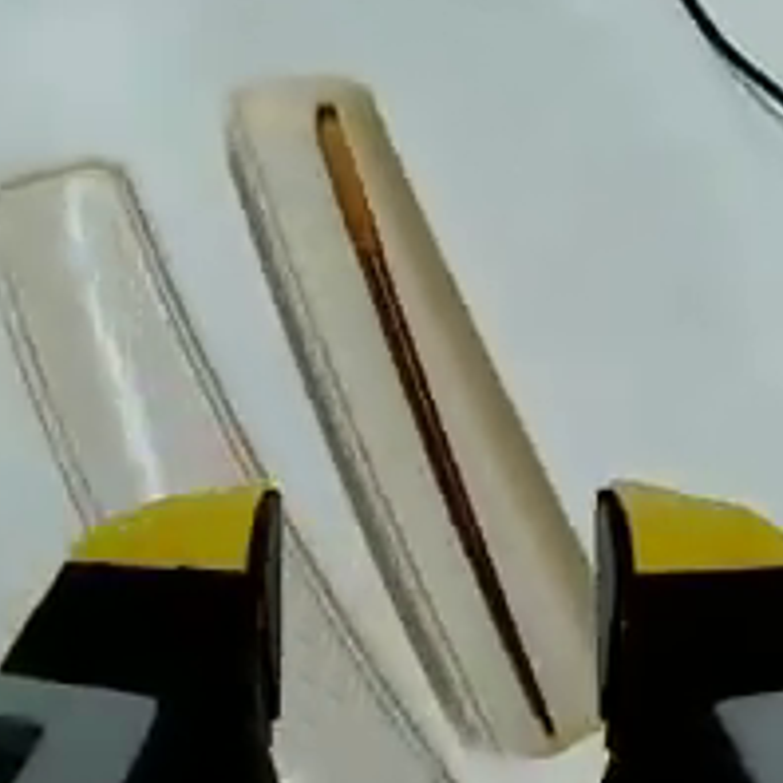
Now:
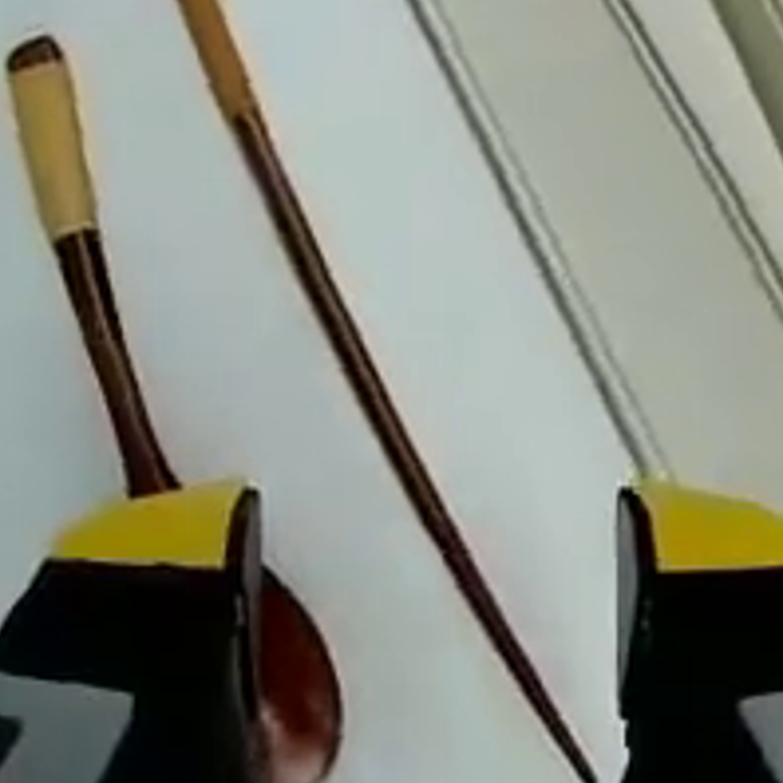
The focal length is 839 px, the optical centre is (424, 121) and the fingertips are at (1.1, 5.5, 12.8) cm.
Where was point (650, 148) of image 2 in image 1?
[195, 450]
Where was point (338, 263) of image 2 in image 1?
out of view
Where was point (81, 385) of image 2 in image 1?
out of view
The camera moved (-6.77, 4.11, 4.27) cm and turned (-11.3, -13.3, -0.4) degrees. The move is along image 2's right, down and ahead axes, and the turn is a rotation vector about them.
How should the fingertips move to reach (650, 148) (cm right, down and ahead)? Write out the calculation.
Match in image 1: (195, 450)
Lens distortion: too large to triangulate
Depth ≈ 20.7 cm
Right of the camera = (x - centre x) × depth / focal length = (650 - 424) × 20.7 / 839 = 5.6 cm
Down from the camera = (y - centre y) × depth / focal length = (148 - 121) × 20.7 / 839 = 0.7 cm
From the fingertips = (right, down, depth) - fingertips = (5.6, 0.7, 20.7) - (1.1, 5.5, 12.8) = (4.5, -4.8, 7.9) cm
Would closing now pinch that exact spot? no
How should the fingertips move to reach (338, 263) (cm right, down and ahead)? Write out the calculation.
Match in image 1: out of view, so can't triangulate
Depth ≈ 18.4 cm
Right of the camera = (x - centre x) × depth / focal length = (338 - 424) × 18.4 / 839 = -1.9 cm
Down from the camera = (y - centre y) × depth / focal length = (263 - 121) × 18.4 / 839 = 3.1 cm
From the fingertips = (right, down, depth) - fingertips = (-1.9, 3.1, 18.4) - (1.1, 5.5, 12.8) = (-3.0, -2.4, 5.6) cm
Would closing now pinch that exact spot? no
